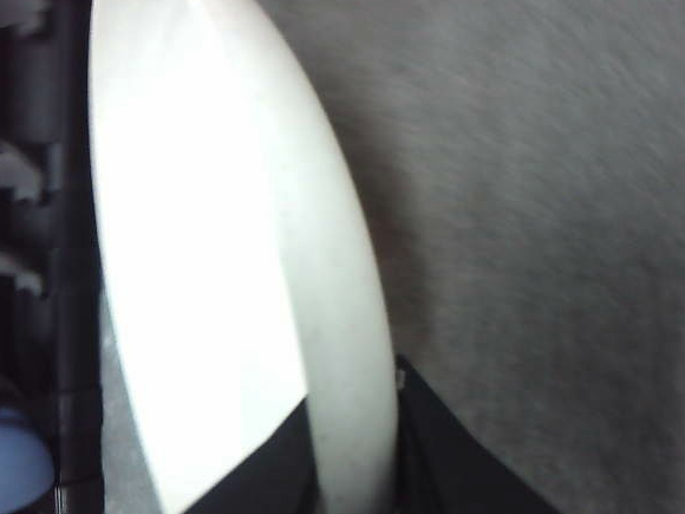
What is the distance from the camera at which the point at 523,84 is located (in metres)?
0.134

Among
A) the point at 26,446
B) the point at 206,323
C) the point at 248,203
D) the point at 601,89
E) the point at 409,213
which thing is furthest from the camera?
the point at 26,446

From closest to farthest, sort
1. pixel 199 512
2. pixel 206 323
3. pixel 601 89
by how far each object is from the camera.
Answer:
pixel 199 512 < pixel 601 89 < pixel 206 323

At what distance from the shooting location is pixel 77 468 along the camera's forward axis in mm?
296

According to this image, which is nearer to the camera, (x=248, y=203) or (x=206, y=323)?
(x=248, y=203)

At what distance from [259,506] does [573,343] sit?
0.089m

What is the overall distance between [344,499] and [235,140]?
13.2 centimetres

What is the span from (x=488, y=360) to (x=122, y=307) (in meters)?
0.171

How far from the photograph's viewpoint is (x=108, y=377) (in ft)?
0.971

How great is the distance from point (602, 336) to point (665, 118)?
0.167ft

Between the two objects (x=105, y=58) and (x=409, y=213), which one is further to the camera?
(x=105, y=58)

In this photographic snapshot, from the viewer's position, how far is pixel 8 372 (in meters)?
0.314

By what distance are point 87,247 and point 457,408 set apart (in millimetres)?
218

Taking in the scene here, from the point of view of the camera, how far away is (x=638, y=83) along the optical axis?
11.7cm

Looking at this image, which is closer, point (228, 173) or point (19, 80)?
point (228, 173)

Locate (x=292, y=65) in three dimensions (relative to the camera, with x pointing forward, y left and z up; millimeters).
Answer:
(90, 8, 32)

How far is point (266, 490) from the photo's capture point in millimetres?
76

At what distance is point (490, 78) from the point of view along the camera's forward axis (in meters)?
0.139

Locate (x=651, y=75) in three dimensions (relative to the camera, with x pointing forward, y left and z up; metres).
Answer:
(0.115, -0.068, 0.040)

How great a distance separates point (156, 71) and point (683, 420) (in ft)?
0.615

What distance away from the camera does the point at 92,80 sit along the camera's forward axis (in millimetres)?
213

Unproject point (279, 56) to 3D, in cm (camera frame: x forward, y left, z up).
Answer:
(8.8, 1.0, 3.3)

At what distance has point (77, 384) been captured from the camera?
0.292 m
